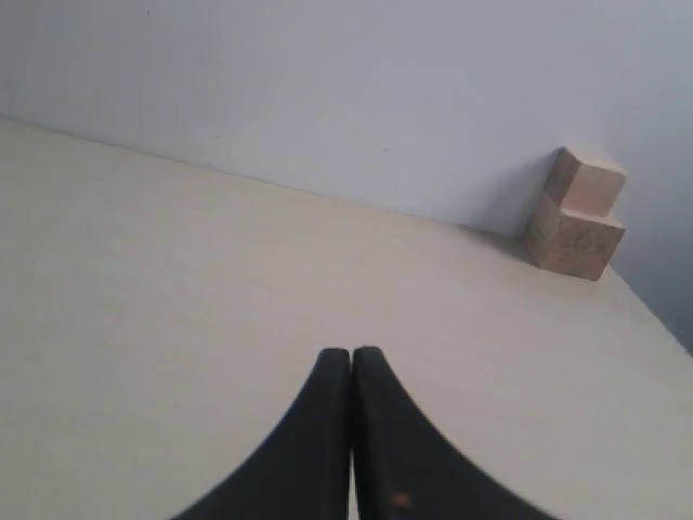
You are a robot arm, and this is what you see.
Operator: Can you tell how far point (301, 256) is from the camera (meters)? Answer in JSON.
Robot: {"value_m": 0.538}
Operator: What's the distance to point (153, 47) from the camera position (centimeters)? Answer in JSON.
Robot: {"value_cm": 59.3}
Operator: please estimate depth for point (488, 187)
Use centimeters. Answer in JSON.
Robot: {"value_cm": 67.2}
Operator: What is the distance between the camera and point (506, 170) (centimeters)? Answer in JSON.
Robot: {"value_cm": 65.8}
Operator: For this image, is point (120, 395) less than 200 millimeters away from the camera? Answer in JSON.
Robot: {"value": false}
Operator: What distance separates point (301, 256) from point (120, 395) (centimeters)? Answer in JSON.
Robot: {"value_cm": 23.5}
